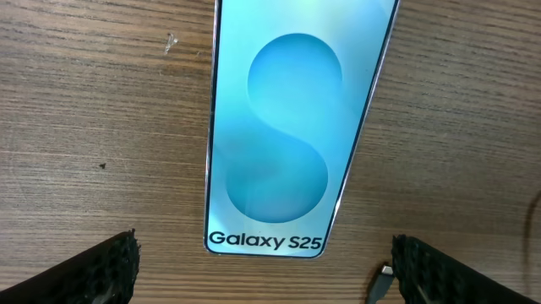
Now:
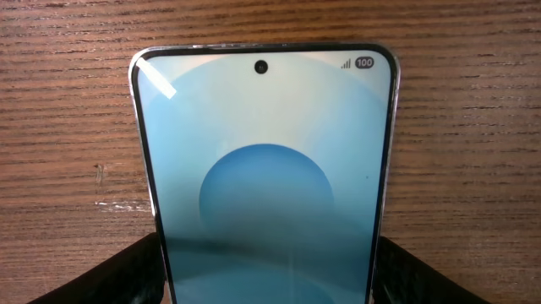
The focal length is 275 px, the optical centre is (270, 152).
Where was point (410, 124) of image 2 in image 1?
[399, 43]
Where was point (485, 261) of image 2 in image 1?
[424, 154]
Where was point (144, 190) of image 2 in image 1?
[203, 62]
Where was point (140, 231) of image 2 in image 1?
[191, 97]
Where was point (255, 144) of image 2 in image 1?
[302, 33]
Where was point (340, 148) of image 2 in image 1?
[356, 46]
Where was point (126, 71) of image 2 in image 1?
out of view
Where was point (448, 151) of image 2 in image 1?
[418, 68]
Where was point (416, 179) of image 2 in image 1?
[394, 85]
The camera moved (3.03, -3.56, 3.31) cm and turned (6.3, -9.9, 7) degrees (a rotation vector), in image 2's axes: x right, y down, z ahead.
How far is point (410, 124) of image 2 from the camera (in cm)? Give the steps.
Match in image 1: (399, 43)
Lens distortion: small
Corrected for the turn = (399, 43) rotated by (-6.3, 9.9, -7) degrees = (442, 50)
Shift in y = 50 - 124 = -74 px
Pixels from centre = 50 - 152 = -102 px
Depth = (focal length * move down - pixels from centre * move ahead) / shift = (275 * (-3.56) - (-102) * 3.31) / (-74) = (-979 - (-337.62)) / (-74) = -641.38 / (-74) = 8.7 cm
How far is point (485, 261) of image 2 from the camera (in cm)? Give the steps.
Match in image 1: (424, 154)
Lens distortion: small
Corrected for the turn = (424, 154) rotated by (-6.3, 9.9, -7) degrees = (495, 162)
Shift in y = 162 - 261 = -99 px
Pixels from centre = 162 - 152 = 10 px
Depth = (focal length * move down - pixels from centre * move ahead) / shift = (275 * (-3.56) - 10 * 3.31) / (-99) = (-979 - 33.1) / (-99) = -1012.1 / (-99) = 10.2 cm
